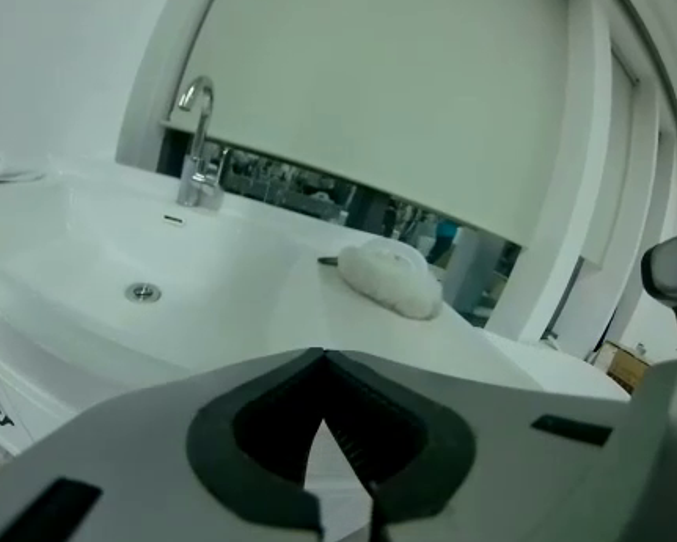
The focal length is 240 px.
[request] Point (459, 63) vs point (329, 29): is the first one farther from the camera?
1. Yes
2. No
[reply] 1
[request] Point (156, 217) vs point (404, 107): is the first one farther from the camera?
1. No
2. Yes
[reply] 1
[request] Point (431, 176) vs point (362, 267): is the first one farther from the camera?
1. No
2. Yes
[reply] 2
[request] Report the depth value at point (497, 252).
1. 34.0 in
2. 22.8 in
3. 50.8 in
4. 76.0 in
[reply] 3
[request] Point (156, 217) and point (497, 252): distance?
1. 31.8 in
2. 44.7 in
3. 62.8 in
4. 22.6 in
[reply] 3
